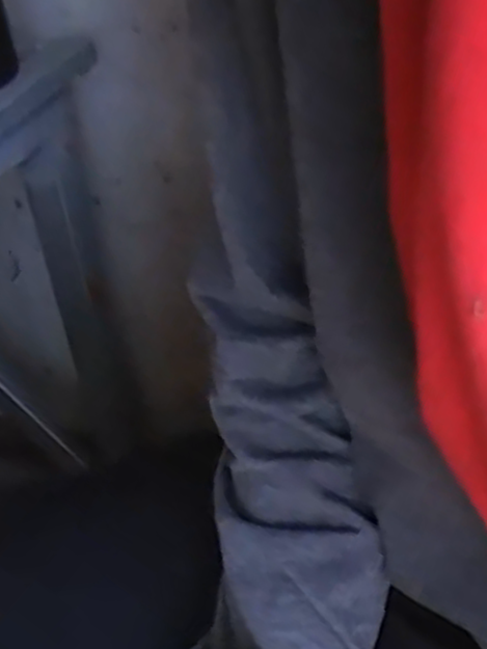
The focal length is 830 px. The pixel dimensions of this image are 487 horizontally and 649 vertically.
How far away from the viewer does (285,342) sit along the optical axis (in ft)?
1.18

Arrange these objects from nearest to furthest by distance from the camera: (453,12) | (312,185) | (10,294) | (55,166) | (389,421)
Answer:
(453,12), (312,185), (389,421), (55,166), (10,294)

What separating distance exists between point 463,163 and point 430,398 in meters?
0.09

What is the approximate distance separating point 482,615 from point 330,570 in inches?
2.53

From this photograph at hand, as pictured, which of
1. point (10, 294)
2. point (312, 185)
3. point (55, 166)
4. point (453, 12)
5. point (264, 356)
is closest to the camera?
point (453, 12)

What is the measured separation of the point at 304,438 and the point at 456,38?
0.715 ft

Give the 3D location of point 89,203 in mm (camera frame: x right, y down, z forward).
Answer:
(-191, -150, 1027)

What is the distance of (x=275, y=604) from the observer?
345 mm

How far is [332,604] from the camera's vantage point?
0.34 meters

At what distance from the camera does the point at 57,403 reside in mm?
1362

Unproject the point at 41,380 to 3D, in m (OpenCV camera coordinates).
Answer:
(-0.331, 0.093, 1.343)

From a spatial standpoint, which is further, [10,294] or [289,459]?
[10,294]

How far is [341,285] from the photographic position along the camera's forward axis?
302 millimetres

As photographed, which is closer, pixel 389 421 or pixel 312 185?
pixel 312 185

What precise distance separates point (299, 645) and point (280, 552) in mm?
38

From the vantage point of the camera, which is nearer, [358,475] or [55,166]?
[358,475]

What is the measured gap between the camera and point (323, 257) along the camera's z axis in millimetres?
297

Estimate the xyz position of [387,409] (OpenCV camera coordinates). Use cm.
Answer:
(5.7, 3.4, 32.5)

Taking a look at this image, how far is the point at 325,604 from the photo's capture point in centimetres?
33.7

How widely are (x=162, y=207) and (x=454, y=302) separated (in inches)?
37.92

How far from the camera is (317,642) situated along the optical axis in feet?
1.10

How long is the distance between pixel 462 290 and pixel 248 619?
217 mm

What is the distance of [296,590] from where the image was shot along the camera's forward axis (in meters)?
0.34
